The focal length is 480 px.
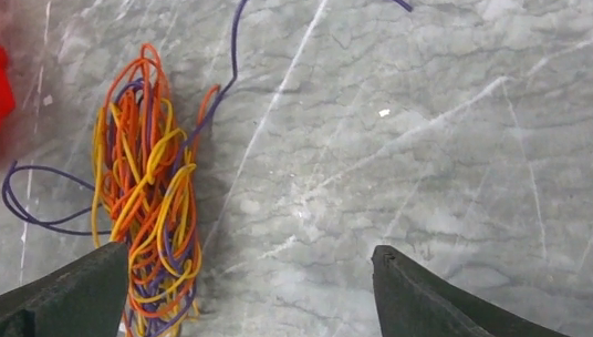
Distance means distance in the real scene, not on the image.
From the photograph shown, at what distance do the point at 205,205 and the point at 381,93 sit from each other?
9.8 centimetres

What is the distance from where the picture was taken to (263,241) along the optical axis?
0.721ft

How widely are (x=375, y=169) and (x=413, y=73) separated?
0.137 ft

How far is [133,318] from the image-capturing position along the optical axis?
221 millimetres

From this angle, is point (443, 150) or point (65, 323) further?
point (443, 150)

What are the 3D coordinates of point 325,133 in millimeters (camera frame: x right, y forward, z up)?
(13, 214, 15)

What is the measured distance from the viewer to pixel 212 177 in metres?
0.234

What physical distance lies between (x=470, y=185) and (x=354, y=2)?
0.093m

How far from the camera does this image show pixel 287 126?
221 mm

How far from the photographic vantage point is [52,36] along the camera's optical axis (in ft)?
0.936

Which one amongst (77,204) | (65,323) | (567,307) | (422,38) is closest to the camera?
(65,323)

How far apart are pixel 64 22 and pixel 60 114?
5.5cm

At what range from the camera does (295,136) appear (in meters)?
0.219

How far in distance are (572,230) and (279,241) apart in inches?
4.51

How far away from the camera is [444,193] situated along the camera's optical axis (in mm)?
193

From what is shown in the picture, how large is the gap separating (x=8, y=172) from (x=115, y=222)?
0.141 metres

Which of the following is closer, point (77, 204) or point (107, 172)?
point (107, 172)

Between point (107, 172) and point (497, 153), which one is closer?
point (497, 153)

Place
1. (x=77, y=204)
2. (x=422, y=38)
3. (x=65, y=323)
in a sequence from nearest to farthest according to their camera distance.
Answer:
(x=65, y=323) → (x=422, y=38) → (x=77, y=204)

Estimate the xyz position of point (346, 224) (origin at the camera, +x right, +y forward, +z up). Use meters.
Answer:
(0.021, 0.206, -0.024)

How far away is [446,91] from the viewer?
0.645 ft

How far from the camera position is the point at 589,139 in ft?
0.579

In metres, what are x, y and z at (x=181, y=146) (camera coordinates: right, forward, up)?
(-0.053, 0.221, 0.010)
